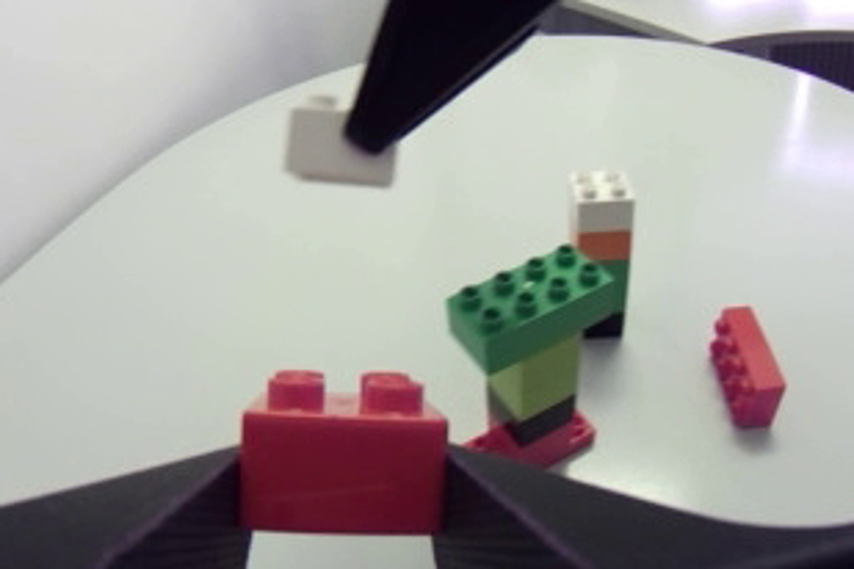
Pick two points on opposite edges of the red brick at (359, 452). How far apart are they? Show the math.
True size ~ 3.2 cm
Opposite edges: (241, 452), (446, 452)
Size in pixels = 446 - 241 = 205 px
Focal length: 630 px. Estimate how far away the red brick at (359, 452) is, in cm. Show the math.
Depth = focal length * true size / size in pixels = 630 * 3.2 / 205 = 9.8 cm
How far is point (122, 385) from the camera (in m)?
0.41
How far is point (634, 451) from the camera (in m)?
0.28
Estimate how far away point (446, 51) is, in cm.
15.2
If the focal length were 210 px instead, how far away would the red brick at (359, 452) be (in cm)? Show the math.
Depth = focal length * true size / size in pixels = 210 * 3.2 / 205 = 3.3 cm
